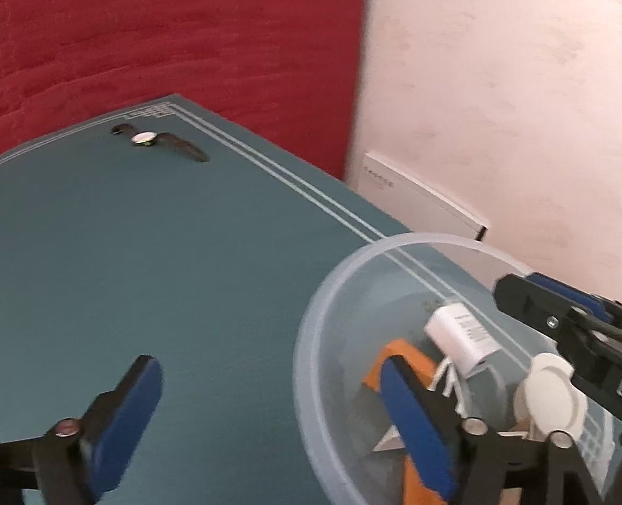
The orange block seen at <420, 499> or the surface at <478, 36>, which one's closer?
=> the orange block seen at <420, 499>
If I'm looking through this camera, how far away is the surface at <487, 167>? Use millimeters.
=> 685mm
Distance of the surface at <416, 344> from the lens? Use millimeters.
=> 200mm
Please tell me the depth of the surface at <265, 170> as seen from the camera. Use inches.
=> 13.5in
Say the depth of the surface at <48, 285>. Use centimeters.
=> 18.9cm
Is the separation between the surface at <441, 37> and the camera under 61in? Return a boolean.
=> true
